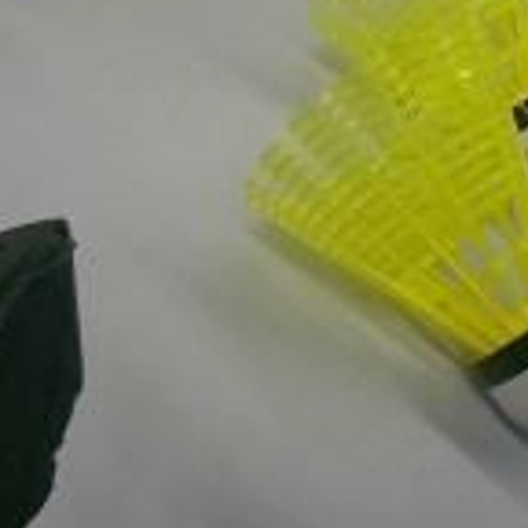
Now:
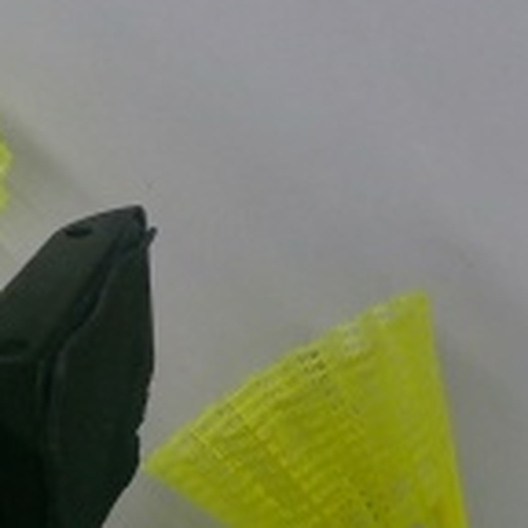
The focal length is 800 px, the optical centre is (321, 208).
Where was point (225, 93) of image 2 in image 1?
out of view
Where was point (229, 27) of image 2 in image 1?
out of view
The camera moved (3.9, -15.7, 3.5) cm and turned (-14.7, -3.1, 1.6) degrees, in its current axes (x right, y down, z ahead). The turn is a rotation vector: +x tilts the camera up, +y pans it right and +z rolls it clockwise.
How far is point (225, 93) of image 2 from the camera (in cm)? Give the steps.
Match in image 1: out of view, so can't triangulate
Estimated depth ≈ 22.6 cm
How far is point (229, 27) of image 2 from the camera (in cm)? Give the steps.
Match in image 1: out of view, so can't triangulate
Estimated depth ≈ 23.7 cm
